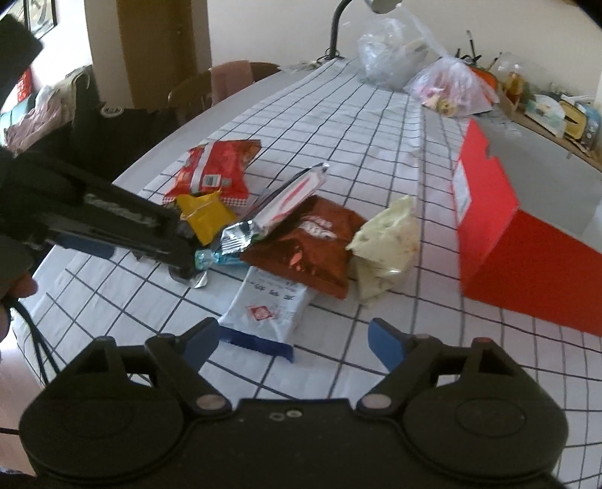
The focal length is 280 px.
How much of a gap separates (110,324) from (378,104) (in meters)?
0.656

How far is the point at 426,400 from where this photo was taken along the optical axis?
0.175 feet

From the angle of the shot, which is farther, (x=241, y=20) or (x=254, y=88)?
(x=241, y=20)

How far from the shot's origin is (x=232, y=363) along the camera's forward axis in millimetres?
189

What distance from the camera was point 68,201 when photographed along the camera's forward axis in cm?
7.6

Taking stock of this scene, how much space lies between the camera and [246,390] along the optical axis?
17.6 cm

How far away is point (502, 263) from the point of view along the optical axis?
0.591ft

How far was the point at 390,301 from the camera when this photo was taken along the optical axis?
22.4 centimetres

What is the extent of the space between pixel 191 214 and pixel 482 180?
11.16 inches

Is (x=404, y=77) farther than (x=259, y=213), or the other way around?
(x=404, y=77)

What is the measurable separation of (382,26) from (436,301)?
2.653 feet

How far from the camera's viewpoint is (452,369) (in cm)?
7.6

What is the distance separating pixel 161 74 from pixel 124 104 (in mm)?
506

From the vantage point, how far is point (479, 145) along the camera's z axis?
23.8cm

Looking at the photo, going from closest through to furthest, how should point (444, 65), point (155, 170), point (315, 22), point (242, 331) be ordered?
point (242, 331)
point (155, 170)
point (444, 65)
point (315, 22)

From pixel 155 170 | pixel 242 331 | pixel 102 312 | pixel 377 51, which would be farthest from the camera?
pixel 377 51

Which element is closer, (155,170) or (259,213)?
(259,213)

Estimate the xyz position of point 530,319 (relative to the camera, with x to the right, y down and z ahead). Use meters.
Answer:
(0.235, 0.064, 0.202)

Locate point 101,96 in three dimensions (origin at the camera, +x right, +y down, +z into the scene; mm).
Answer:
(-1367, -1121, 1377)

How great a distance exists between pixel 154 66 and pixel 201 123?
6.823 ft

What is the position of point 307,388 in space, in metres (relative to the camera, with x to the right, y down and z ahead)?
(0.008, 0.092, 0.178)

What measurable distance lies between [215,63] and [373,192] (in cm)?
126.0

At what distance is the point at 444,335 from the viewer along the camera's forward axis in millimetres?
201
